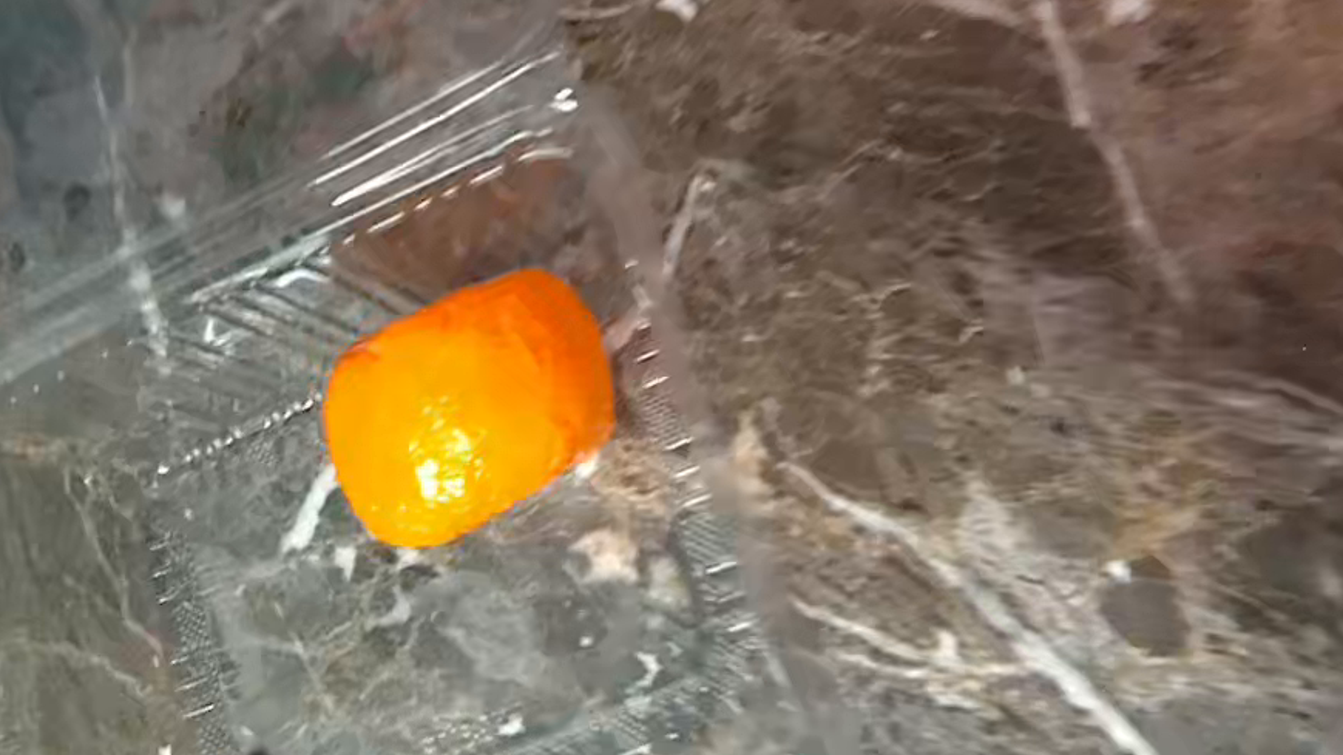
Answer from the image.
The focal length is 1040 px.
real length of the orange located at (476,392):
6 centimetres
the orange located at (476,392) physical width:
4 centimetres
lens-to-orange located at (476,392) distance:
20 centimetres
